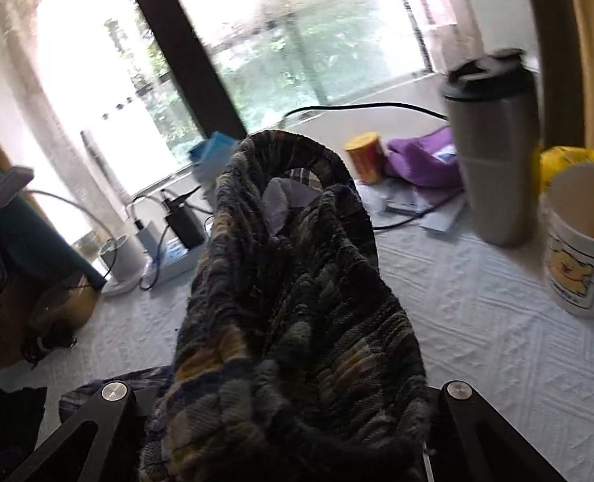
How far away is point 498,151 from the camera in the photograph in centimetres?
20.7

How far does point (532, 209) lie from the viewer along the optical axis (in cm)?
23.6

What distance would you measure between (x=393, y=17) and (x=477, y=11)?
1.807 ft

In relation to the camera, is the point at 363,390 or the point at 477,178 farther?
the point at 477,178

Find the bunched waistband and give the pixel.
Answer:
(288, 284)

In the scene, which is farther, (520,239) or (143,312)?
(143,312)

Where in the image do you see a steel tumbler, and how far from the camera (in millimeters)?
[495, 160], 213 millimeters

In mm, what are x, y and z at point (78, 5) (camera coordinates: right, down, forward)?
(-1302, -1392, 1153)

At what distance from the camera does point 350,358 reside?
76mm

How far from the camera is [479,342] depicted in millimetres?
212

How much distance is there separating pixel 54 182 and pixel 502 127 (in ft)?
7.649

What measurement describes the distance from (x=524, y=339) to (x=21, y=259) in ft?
2.670

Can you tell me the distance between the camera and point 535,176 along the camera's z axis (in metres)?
0.213

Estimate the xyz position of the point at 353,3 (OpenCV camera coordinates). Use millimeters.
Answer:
(360, -1439, 1522)

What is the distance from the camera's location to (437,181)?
1.114ft

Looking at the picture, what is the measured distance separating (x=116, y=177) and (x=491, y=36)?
2.640 meters

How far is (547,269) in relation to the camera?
19.9 centimetres

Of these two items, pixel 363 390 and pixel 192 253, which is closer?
pixel 363 390

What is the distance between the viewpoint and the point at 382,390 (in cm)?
6.7

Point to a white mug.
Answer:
[593, 242]
